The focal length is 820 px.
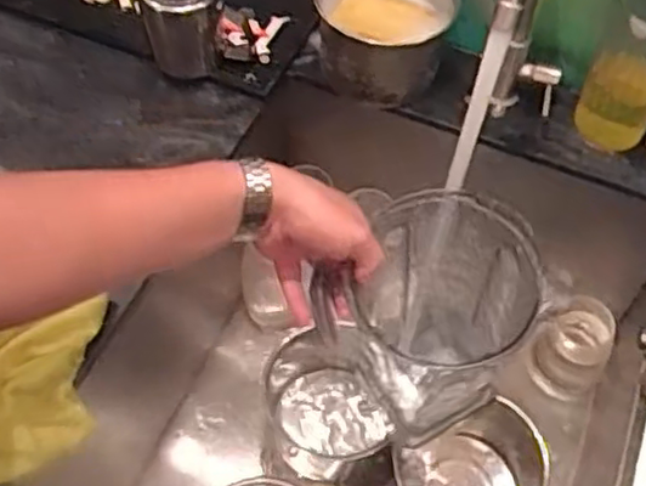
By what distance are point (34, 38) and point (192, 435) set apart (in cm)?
46.7

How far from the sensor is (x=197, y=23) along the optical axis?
0.795 metres

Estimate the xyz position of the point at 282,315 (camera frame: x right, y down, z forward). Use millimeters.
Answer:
(-50, 88, 1020)

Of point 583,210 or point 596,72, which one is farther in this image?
point 583,210

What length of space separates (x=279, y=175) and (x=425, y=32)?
26.5 cm

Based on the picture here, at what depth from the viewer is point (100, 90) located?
814mm

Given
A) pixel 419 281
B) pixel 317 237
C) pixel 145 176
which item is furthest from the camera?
pixel 419 281

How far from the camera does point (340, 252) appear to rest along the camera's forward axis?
2.021 ft

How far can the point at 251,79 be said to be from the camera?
82.5cm

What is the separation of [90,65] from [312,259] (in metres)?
0.336

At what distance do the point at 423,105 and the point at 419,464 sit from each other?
0.403 meters

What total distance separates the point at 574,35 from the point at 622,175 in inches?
6.13

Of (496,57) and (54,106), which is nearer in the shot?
(496,57)

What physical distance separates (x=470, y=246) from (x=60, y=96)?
1.366 feet

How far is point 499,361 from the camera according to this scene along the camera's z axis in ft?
3.330

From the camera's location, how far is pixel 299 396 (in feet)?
3.225

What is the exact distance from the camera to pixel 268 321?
1026 millimetres

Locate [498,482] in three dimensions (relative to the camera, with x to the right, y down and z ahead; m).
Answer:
(0.197, 0.269, 0.930)

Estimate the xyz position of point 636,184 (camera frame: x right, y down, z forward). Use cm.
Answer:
(30.4, -5.7, 78.4)

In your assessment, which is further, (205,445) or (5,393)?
(205,445)

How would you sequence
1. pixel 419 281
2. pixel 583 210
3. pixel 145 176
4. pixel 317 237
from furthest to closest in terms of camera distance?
pixel 583 210
pixel 419 281
pixel 317 237
pixel 145 176

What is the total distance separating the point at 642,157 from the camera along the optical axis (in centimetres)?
82.2

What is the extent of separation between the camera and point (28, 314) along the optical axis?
1.687 ft
